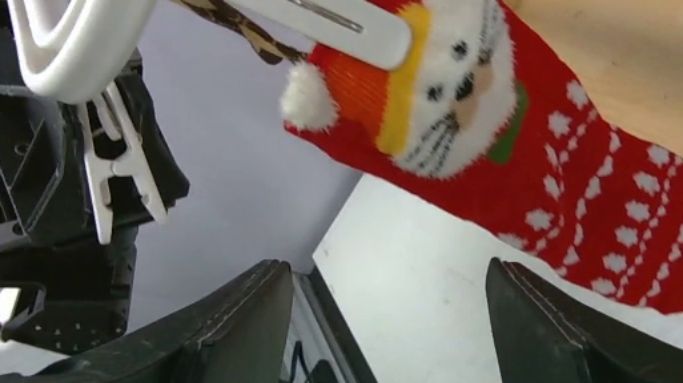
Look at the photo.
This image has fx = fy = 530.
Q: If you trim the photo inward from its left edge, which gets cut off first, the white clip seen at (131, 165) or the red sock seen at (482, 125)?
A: The white clip.
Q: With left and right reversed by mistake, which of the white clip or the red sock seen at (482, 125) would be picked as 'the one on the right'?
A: The white clip.
